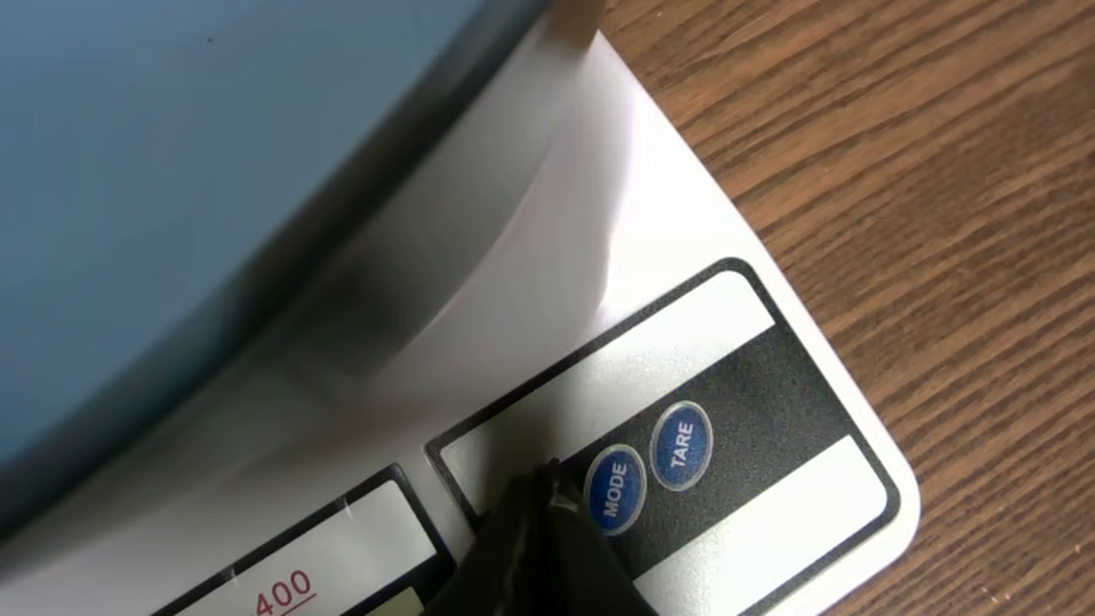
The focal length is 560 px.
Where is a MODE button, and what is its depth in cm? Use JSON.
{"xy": [611, 488], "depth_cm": 9.9}
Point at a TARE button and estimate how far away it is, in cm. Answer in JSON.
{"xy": [681, 447], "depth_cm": 10.0}
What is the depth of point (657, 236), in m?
0.106
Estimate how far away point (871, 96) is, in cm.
13.5
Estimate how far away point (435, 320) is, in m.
0.105
